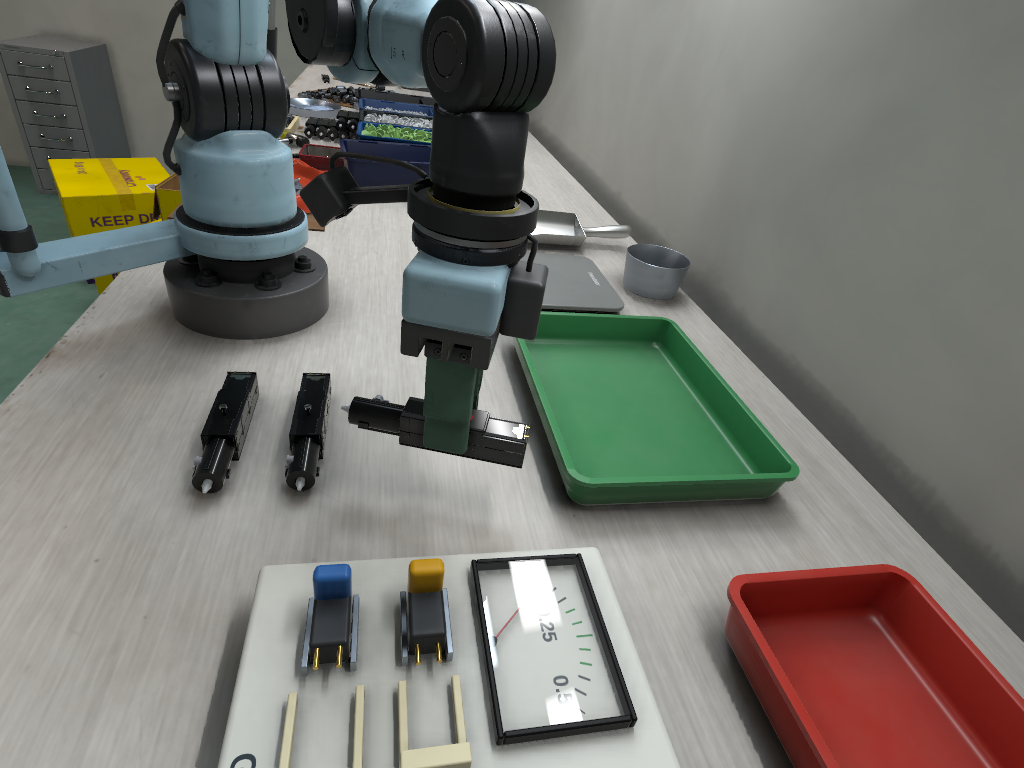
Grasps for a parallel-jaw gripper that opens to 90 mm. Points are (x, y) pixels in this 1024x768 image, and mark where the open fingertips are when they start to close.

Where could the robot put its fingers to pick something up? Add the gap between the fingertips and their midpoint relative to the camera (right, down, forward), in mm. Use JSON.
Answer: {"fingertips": [[195, 435], [259, 435]], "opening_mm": 46, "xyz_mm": [-218, 39, 432]}

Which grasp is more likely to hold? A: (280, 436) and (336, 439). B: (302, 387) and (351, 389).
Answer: A

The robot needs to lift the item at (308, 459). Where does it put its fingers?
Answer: [[279, 434], [339, 434]]

